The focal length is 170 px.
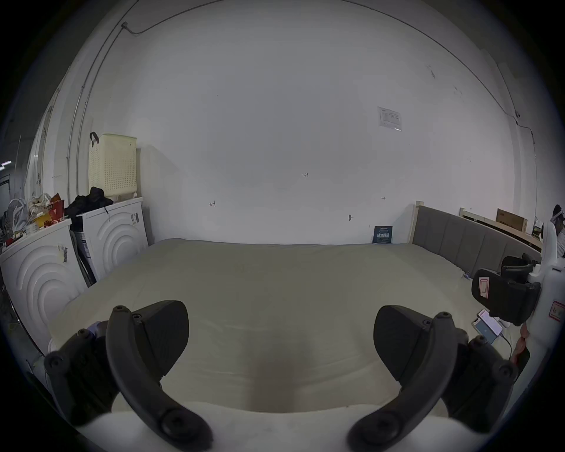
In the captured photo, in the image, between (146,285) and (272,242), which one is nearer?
(146,285)

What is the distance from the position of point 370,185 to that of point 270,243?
84.6 centimetres

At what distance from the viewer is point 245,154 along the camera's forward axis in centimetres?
101.8

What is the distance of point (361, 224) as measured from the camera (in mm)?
1155

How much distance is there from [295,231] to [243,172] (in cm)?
54.2

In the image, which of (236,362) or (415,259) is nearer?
(236,362)

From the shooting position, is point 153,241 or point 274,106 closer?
point 274,106

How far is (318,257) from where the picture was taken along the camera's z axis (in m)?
0.93

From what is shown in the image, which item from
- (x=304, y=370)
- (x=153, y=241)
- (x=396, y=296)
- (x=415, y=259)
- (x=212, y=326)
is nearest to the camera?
(x=304, y=370)

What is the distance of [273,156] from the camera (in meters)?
1.02

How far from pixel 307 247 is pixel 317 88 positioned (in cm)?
112.0

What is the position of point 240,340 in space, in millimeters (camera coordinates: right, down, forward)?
(-118, 316, 383)

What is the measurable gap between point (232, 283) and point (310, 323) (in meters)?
0.36

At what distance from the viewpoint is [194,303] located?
1.681 feet

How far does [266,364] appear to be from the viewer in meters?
0.32

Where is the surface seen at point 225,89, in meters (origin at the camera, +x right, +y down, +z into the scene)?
(-0.404, -0.975, 0.872)

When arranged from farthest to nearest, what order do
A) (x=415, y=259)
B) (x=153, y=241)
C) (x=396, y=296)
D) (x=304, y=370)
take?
(x=153, y=241)
(x=415, y=259)
(x=396, y=296)
(x=304, y=370)

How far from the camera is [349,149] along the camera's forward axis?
39.81 inches

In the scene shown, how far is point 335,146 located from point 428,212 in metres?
0.84

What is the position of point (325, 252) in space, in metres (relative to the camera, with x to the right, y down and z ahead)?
(0.263, 0.156, 0.990)

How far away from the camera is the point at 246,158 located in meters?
1.03

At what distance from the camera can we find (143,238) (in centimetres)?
99.8

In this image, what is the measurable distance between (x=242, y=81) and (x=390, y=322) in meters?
1.38
